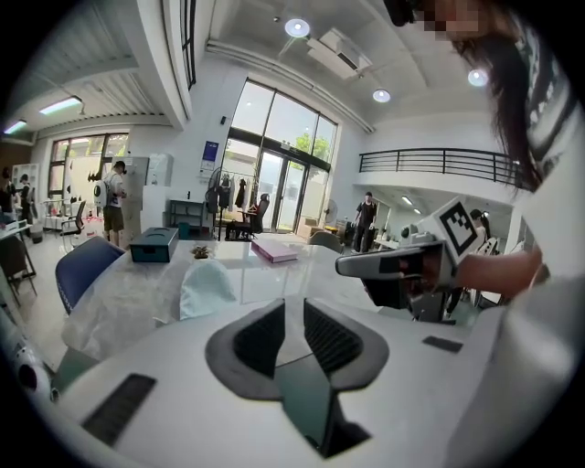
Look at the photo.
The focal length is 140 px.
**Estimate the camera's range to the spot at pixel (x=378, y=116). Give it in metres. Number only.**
3.79

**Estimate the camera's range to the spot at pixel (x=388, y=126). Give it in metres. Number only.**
3.62

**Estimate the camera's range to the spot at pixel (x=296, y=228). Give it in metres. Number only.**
4.38

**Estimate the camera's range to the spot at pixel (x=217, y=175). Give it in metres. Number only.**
2.75

